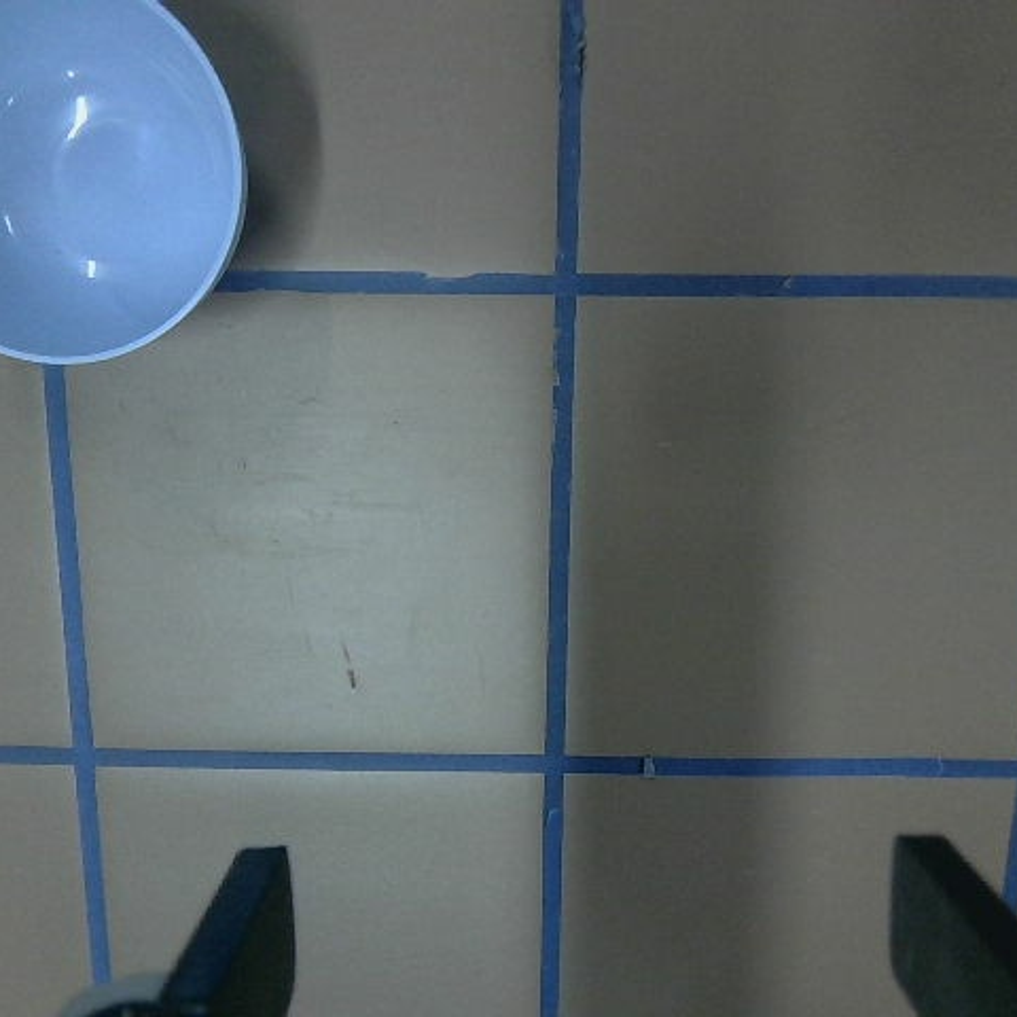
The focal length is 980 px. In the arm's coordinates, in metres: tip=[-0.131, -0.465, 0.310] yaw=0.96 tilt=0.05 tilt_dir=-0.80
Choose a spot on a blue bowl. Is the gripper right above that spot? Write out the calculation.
Blue bowl: at (54, 181)
Going straight down, the gripper lands at: (544, 525)
Gap right in the picture ≈ -0.212 m
Gap up in the picture ≈ 0.160 m
Picture right, in the arm's axes = (cos(yaw), sin(yaw)) = (cos(0.96), sin(0.96)) = (0.574, 0.819)
Picture up, in the arm's axes = (-sin(yaw), cos(yaw)) = (-0.819, 0.574)
Move = gap right × picture right + gap up × picture up = -0.212 × (0.574, 0.819) + 0.160 × (-0.819, 0.574) = (-0.253, -0.082) m
New position = tip + move = (-0.131, -0.465) + (-0.253, -0.082) = (-0.384, -0.547) m
Distance to move = √((-0.253)² + (-0.082)²) = 0.266 m
Lined up (within 0.02 m)? 0.266 ≥ 0.02, so no
